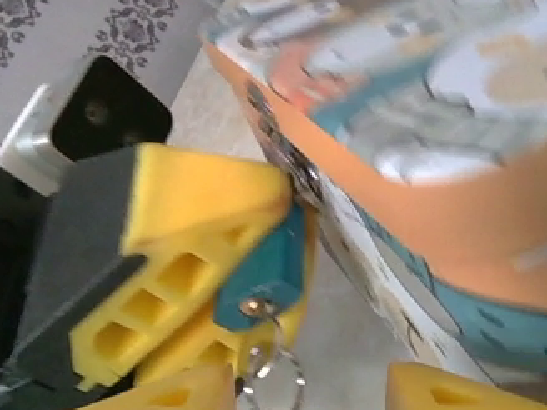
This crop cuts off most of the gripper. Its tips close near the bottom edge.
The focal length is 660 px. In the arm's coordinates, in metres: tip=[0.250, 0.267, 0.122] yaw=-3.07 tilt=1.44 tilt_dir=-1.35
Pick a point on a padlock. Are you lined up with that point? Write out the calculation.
Padlock: pixel (269, 272)
Going straight down, the gripper lands: below the picture
Gap right in the picture ≈ -0.025 m
Gap up in the picture ≈ 0.047 m
Picture right, in the arm's axes = (cos(yaw), sin(yaw)) = (cos(-3.07), sin(-3.07)) = (-0.997, -0.072)
Picture up, in the arm's axes = (-sin(yaw), cos(yaw)) = (0.072, -0.997)
Move = gap right * picture right + gap up * picture up = -0.025 * (-0.997, -0.072) + 0.047 * (0.072, -0.997) = (0.028, -0.045) m
Target = tip + move = (0.250, 0.267) + (0.028, -0.045) = (0.278, 0.222) m
Length of the move = sqrt(0.028^2 + (-0.045)^2) = 0.053 m
Lined up (within 0.02 m)? 0.053 >= 0.02, so no
